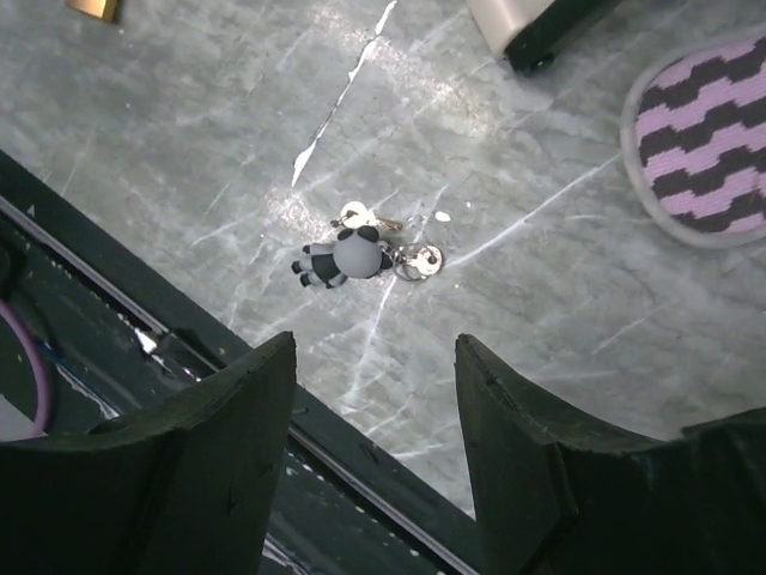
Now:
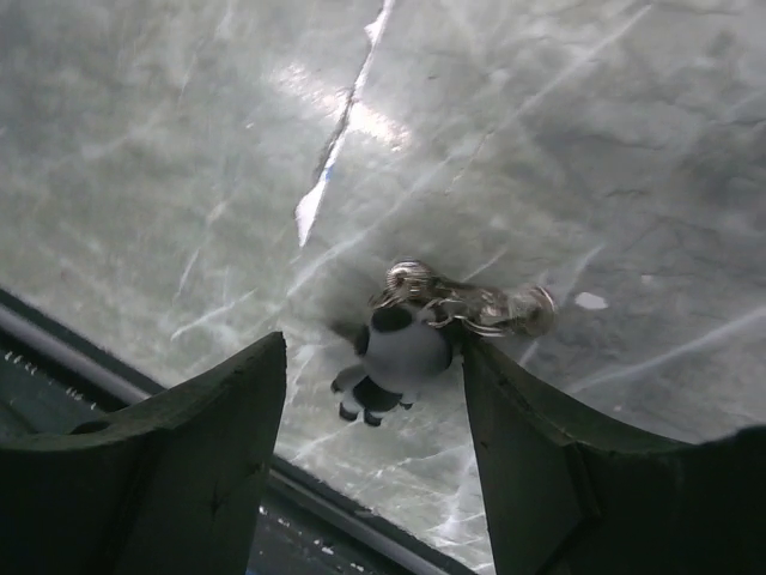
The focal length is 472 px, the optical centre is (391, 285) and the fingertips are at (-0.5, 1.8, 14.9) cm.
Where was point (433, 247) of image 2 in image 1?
[365, 184]
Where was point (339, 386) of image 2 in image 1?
[297, 269]
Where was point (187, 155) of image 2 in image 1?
[240, 126]
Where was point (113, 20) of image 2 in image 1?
[222, 55]
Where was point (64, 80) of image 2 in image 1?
[182, 81]
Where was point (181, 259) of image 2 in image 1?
[216, 188]
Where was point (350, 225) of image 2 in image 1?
[323, 170]
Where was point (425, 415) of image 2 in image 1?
[347, 297]
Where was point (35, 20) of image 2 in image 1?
[177, 51]
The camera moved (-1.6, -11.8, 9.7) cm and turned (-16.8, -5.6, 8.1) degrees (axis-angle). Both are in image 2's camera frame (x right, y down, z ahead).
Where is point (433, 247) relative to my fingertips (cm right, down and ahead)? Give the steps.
Same point in image 1: (365, 184)
Lens distortion: small
Without the rotation = (365, 184) rotated by (16.8, 5.6, -8.1) degrees = (385, 28)
Shift in y = 28 - 247 = -219 px
Pixels from centre = 28 - 285 = -257 px
Depth = (focal length * move down - pixels from centre * move ahead) / shift = (472 * (-11.8) - (-257) * 9.7) / (-219) = (-5569.6 - (-2492.9)) / (-219) = -3076.7 / (-219) = 14.0 cm
Right of the camera = (x - centre x) * depth / focal length = (433 - 391) * 14.0 / 472 = 1.2 cm
Down from the camera = (y - centre y) * depth / focal length = (247 - 285) * 14.0 / 472 = -1.1 cm
Offset = (right, down, depth) - fingertips = (1.2, -1.1, 14.0) - (-0.5, 1.8, 14.9) = (1.7, -2.9, -0.9) cm
Between the fingers? no
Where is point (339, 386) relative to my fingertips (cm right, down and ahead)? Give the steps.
Same point in image 1: (297, 269)
Lens distortion: small
Without the rotation = (297, 269) rotated by (16.8, 5.6, -8.1) degrees = (329, 138)
Shift in y = 138 - 386 = -248 px
Pixels from centre = 138 - 285 = -147 px
Depth = (focal length * move down - pixels from centre * move ahead) / shift = (472 * (-11.8) - (-147) * 9.7) / (-248) = (-5569.6 - (-1425.9)) / (-248) = -4143.7 / (-248) = 16.7 cm
Right of the camera = (x - centre x) * depth / focal length = (339 - 391) * 16.7 / 472 = -1.8 cm
Down from the camera = (y - centre y) * depth / focal length = (386 - 285) * 16.7 / 472 = 3.6 cm
Offset = (right, down, depth) - fingertips = (-1.8, 3.6, 16.7) - (-0.5, 1.8, 14.9) = (-1.3, 1.8, 1.8) cm
Between the fingers? no
